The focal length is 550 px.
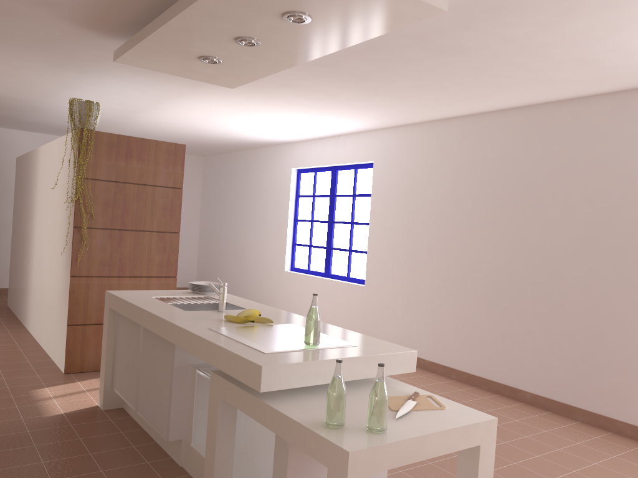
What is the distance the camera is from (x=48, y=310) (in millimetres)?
5160

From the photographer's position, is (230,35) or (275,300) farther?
(275,300)

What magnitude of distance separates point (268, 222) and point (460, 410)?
6.15m

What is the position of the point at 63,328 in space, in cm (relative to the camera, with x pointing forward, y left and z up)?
(460, 213, -75)

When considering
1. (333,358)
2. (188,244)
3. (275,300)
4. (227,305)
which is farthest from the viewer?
(188,244)

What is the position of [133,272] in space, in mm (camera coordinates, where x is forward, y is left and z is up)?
(4770, 1600, -288)

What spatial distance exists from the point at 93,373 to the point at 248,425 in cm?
268

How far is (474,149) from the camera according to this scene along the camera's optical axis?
515 cm

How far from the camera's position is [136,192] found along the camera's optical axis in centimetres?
474

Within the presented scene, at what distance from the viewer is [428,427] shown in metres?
1.96

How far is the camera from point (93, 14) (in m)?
3.26

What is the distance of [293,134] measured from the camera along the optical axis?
6962mm

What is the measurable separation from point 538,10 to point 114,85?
3733mm

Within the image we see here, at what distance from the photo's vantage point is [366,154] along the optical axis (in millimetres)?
6401

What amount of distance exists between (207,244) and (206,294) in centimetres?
598

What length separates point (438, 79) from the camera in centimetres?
411

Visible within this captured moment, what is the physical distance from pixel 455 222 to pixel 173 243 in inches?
104

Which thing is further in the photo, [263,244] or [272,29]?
[263,244]

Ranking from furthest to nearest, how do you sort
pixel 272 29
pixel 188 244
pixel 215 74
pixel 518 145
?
pixel 188 244
pixel 518 145
pixel 215 74
pixel 272 29

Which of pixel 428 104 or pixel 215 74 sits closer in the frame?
pixel 215 74

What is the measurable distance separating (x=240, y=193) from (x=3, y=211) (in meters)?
3.53

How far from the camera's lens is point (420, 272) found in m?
5.63

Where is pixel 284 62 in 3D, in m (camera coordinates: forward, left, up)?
(3.49, 0.22, 1.12)
